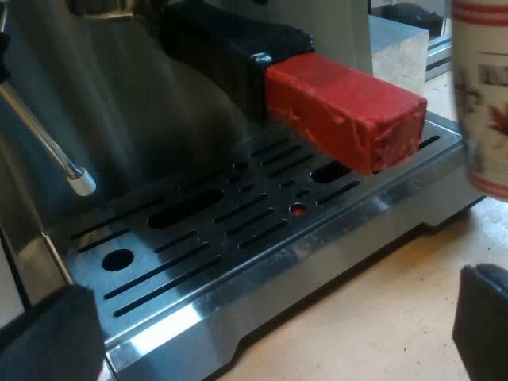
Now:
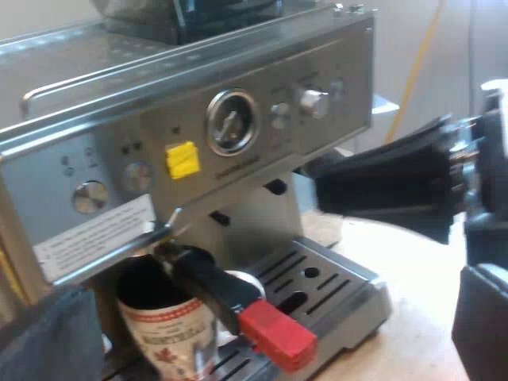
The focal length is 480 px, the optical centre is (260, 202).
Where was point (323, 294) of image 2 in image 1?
hidden
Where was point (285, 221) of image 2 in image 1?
[349, 59]
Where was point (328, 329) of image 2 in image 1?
[403, 194]
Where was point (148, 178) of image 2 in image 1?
out of view
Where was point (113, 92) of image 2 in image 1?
out of view
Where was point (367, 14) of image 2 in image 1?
out of view
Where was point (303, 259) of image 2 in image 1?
hidden
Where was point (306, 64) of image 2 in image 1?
out of view
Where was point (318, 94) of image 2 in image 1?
out of view
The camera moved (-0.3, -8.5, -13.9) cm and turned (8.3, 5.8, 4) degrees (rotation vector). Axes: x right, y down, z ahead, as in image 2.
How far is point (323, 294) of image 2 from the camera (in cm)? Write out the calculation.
Match in image 1: hidden, so can't triangulate
Depth by eye ≈ 48.5 cm
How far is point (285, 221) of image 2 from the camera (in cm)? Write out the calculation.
Match in image 1: (349, 59)
Lens distortion: small
With the camera's turn undone = (349, 59) rotated by (-8.3, -5.8, -4) degrees = (290, 129)
Parallax in y = 129 - 221 = -92 px
Pixels from centre = 129 - 202 = -73 px
Depth = (focal length · move down - pixels from centre · move ahead) / parallax = (480 · (-8.5) - (-73) · (-13.9)) / (-92) = (-4080 - 1014.7) / (-92) = -5094.7 / (-92) = 55.4 cm
